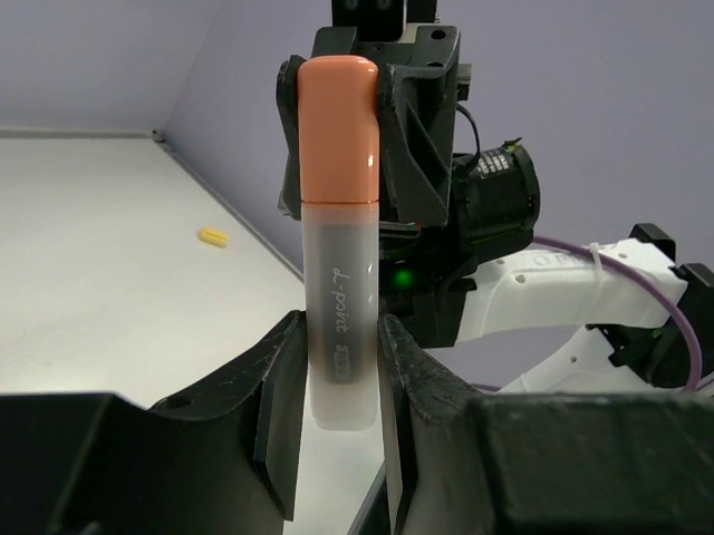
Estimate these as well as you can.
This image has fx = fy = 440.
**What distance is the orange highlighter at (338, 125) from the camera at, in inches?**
4.9in.

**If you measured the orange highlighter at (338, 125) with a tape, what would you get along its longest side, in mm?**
close to 118mm

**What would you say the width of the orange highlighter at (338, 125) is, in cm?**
Probably around 2.4cm.

